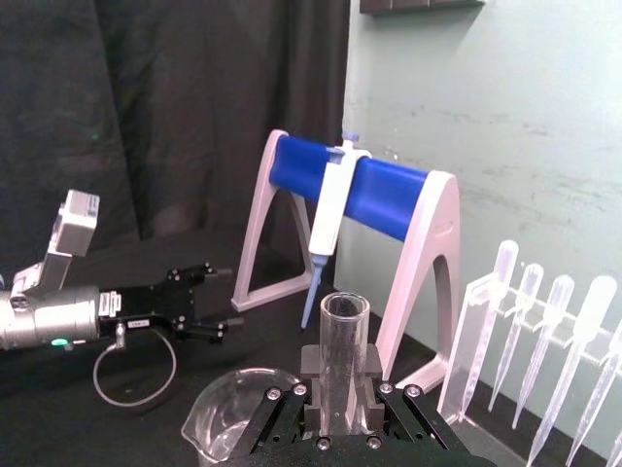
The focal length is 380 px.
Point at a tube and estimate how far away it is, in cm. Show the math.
Pixel: (344, 323)
Opposite edges: (320, 363), (365, 364)
Span in pixels = √((365 − 320)² + (364 − 363)²) = 45 px
True span ≈ 1.7 cm
Depth = focal length × true span ÷ span in pixels = 380 × 1.7 ÷ 45 = 14.4 cm
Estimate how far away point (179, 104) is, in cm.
77.9
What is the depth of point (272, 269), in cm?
74.8
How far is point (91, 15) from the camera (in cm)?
61.9
